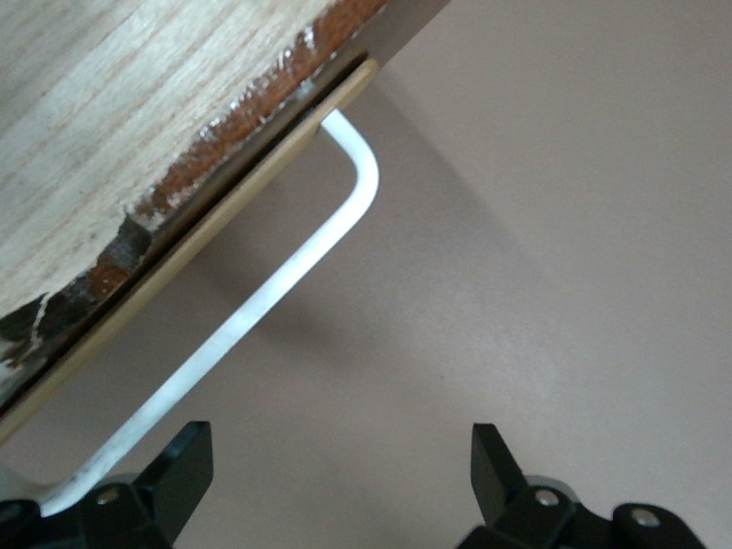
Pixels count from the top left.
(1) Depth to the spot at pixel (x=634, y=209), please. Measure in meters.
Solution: It's about 0.319 m away.
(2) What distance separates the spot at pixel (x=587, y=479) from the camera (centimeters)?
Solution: The depth is 32.5 cm.
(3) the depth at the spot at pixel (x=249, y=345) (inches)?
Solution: It's about 11.4 in away.
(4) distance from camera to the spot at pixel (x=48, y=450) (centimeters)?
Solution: The camera is 27.8 cm from the spot at pixel (x=48, y=450).
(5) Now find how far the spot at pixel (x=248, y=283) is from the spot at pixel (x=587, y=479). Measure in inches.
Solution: It's about 11.1 in.
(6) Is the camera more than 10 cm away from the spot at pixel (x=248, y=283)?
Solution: yes
